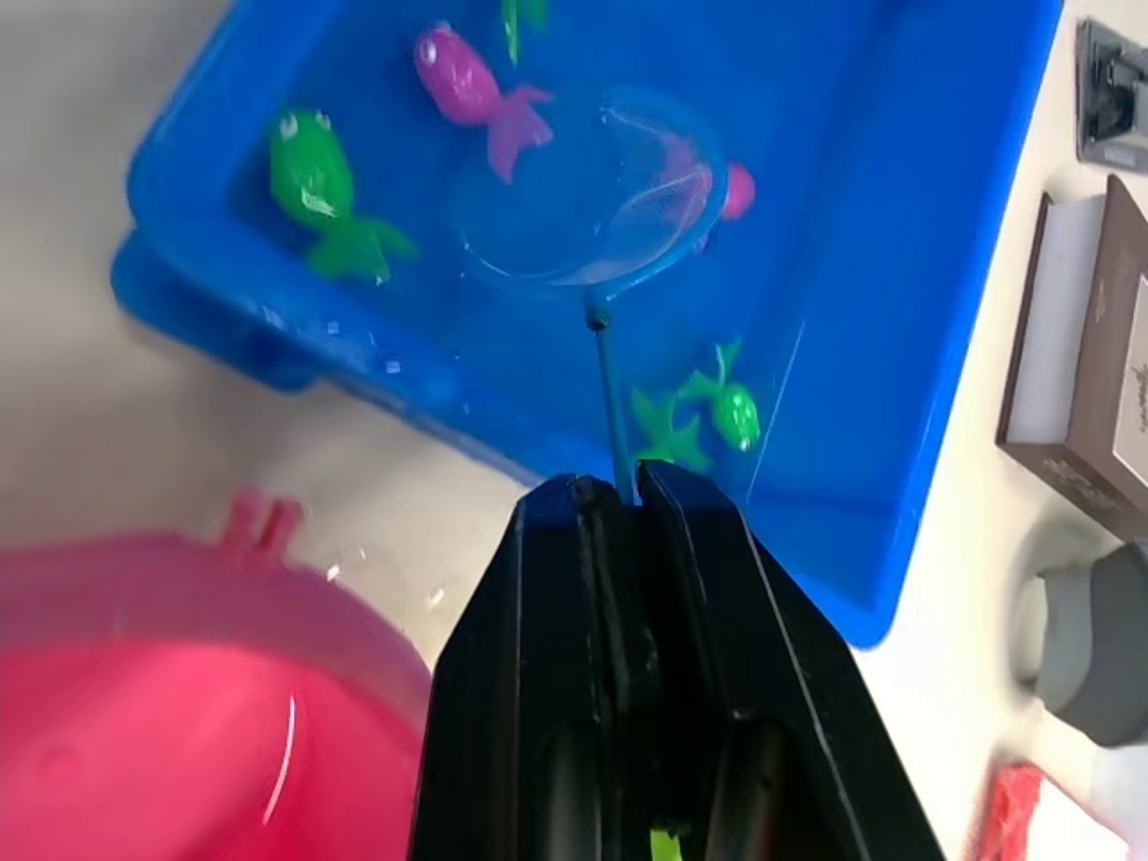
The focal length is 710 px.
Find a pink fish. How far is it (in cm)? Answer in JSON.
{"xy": [456, 76], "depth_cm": 17.1}
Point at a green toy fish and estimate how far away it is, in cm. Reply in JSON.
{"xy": [313, 183], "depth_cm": 15.2}
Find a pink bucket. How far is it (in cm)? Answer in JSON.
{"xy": [208, 704], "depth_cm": 14.9}
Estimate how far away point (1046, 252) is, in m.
0.41
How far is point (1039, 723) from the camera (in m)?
0.40
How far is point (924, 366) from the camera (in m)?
0.20
